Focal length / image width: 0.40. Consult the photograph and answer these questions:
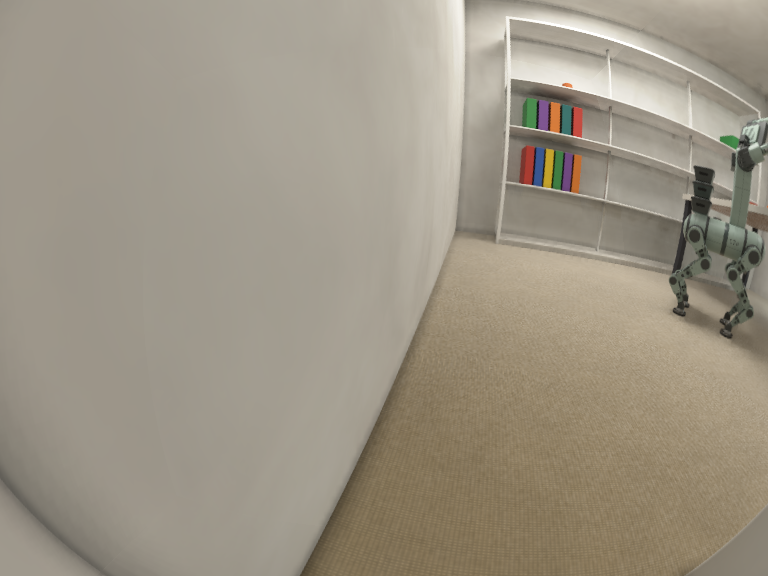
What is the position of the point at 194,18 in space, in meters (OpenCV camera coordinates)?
(-0.088, -0.126, 0.084)

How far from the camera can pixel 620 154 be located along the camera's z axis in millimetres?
2119

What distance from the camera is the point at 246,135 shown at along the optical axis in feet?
0.483

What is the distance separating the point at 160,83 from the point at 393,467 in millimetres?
580

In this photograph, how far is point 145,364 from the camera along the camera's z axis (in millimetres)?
105

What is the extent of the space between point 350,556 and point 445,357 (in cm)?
59.9

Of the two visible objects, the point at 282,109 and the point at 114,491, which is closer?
the point at 114,491

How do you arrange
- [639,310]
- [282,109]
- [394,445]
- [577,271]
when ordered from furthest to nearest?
[577,271]
[639,310]
[394,445]
[282,109]

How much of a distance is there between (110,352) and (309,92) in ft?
0.698

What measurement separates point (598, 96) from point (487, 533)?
3061 mm

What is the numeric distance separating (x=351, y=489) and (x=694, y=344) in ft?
4.949

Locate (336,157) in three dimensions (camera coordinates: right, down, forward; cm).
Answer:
(-4.4, -12.0, 26.3)

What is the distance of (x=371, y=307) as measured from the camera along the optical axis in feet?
1.470

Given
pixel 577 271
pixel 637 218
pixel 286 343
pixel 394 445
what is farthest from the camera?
pixel 637 218

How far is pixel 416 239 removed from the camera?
75.5 cm

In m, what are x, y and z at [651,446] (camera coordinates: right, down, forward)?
(0.614, 0.364, 0.445)

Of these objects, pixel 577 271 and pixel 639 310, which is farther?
pixel 577 271

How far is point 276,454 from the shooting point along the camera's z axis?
0.734 ft

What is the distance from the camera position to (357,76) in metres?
0.269

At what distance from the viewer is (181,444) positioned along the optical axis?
124 mm

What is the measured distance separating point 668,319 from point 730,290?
95.57 inches

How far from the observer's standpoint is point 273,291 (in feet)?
0.667

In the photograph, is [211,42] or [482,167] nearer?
[211,42]
